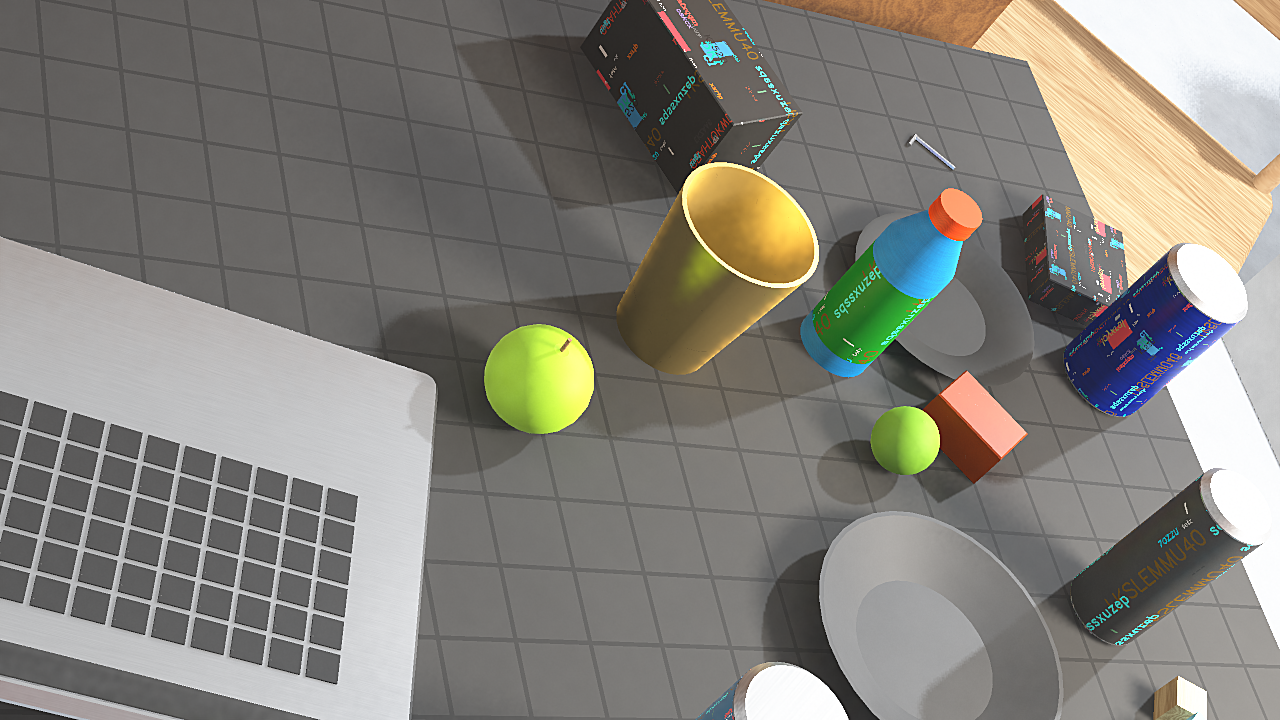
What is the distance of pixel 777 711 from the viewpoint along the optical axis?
953mm

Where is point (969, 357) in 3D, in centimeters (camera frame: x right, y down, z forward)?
(22.2, -0.2, 137.1)

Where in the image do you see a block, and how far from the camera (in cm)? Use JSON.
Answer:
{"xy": [973, 426], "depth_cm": 129.0}

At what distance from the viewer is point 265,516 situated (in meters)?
1.013

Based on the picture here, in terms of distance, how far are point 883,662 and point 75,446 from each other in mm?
472

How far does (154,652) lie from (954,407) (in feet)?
1.838

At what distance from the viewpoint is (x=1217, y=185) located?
8.411 feet

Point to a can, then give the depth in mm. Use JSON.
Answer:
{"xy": [1155, 329], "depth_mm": 1354}

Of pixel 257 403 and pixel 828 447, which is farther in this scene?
pixel 828 447

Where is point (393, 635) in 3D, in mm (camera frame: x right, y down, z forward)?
(-122, 137, 1010)

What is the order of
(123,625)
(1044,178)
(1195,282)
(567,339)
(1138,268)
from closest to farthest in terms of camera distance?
(123,625) < (567,339) < (1195,282) < (1044,178) < (1138,268)

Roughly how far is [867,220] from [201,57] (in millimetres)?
477

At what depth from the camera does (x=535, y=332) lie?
1121mm

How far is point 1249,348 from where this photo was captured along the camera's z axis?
124.50 inches

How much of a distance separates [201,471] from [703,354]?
0.333 meters

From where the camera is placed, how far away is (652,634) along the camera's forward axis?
1106 mm

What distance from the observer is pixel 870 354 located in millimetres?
1291

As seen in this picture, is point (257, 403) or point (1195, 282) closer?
point (257, 403)

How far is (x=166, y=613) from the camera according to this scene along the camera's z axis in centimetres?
95.5
